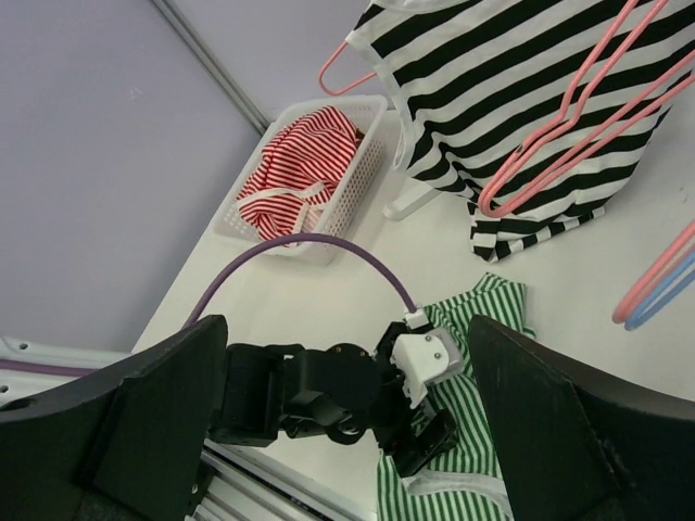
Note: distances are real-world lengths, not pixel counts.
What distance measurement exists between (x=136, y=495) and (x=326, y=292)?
633 millimetres

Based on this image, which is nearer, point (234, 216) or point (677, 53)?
point (677, 53)

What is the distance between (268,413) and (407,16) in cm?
38.4

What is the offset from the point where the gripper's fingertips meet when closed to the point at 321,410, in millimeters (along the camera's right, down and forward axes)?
(-23, 102, 204)

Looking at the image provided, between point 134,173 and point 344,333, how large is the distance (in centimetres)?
57.7

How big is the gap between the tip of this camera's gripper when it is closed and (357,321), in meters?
0.51

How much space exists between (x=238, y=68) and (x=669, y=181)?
0.87 meters

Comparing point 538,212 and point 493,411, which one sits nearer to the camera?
point 493,411

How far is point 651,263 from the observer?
19.97 inches

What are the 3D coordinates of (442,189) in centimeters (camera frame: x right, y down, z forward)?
(11.7, -9.8, 55.0)

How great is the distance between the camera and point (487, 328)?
0.420 ft

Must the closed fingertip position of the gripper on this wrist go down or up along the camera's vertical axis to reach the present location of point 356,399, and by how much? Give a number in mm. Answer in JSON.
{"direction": "down", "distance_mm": 91}

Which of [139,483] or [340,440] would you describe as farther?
[340,440]

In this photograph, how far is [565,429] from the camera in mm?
82

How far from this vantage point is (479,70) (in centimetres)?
43.7

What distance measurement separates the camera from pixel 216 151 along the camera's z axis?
3.405 ft

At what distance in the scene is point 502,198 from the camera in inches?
21.69

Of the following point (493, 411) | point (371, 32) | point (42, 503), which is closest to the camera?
point (42, 503)

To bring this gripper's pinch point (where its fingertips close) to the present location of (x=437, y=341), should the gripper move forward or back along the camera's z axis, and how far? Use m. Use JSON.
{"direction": "forward", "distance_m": 0.254}

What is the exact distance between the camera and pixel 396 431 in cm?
43.6

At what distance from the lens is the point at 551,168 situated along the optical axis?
0.52 meters

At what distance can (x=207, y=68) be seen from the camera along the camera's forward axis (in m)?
0.98

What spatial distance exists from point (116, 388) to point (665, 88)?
549mm

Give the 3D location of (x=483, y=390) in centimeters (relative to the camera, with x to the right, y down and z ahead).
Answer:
(4.1, 3.8, 13.0)

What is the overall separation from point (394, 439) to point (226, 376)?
0.624 feet

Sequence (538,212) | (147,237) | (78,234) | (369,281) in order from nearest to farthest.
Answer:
(538,212) → (369,281) → (78,234) → (147,237)

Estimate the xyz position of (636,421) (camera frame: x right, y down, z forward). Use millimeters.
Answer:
(41, 23, 61)
